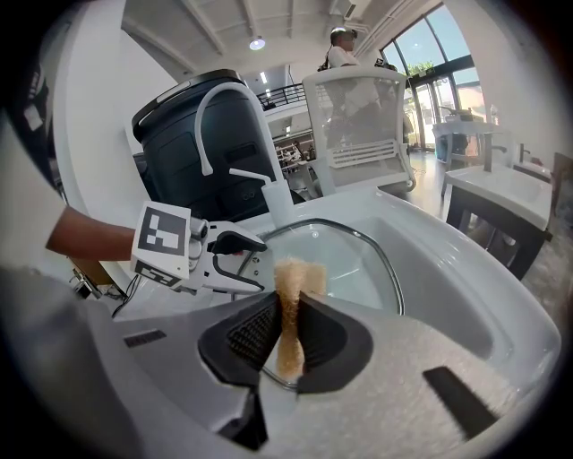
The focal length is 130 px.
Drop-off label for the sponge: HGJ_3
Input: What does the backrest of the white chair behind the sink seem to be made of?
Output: It seems to be made of mesh stretched over a white plastic frame.
Input: Which has the larger depth value, the spot at pixel (225, 231) or the spot at pixel (381, 232)? Tell me briefly.
Output: It's the spot at pixel (381, 232).
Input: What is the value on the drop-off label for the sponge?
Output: HGJ_3
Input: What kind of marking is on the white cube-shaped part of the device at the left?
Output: A black-and-white square fiducial marker
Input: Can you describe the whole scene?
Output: A gripper holds a tan, sponge-like item over a white sink with a round, clear-looking object with a dark rim in it, while a second hand-held gripper reaches in from the left. A white curved faucet stands at the sink, with a dark bin and a white mesh-backed chair behind it. The room is bright, with a person in the background and large windows at the upper right.
Input: For my depth test, please say which of the white curved faucet at (200, 134) and the dark bin at (178, 151) is the farther object. Tell me briefly.
Output: The dark bin, by depth.
Input: What's the camera's distance to the spot at pixel (336, 147) in centimeters? Tell me briefly.
Output: Somewhere near 51.2 cm.
Input: The spot at pixel (332, 140) and the spot at pixel (179, 176): which one is nearer to the camera? Tell me briefly.
Output: The spot at pixel (179, 176) is in front.
